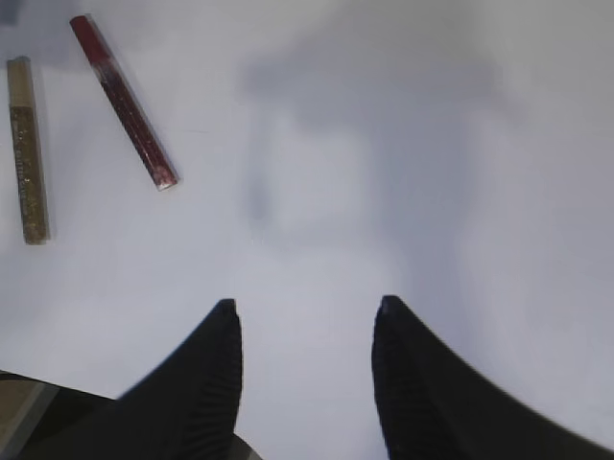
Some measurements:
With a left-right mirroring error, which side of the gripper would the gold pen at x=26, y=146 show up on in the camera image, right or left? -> right
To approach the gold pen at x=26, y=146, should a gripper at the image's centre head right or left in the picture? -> left
